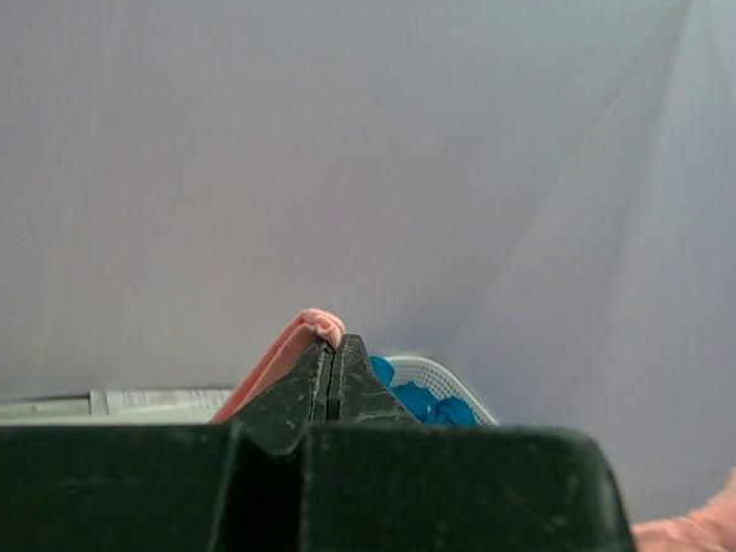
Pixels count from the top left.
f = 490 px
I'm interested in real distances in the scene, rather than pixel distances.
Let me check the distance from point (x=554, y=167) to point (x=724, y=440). 0.539 m
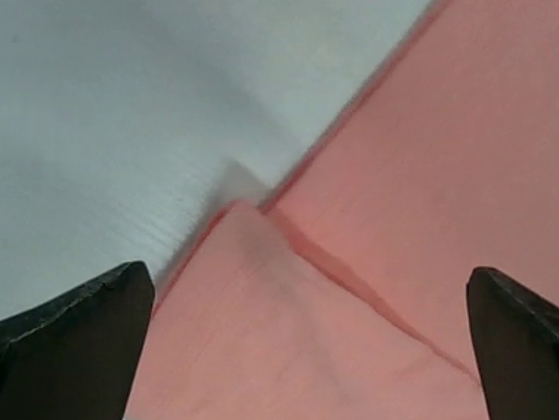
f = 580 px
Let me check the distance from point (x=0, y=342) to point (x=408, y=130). 0.174 m
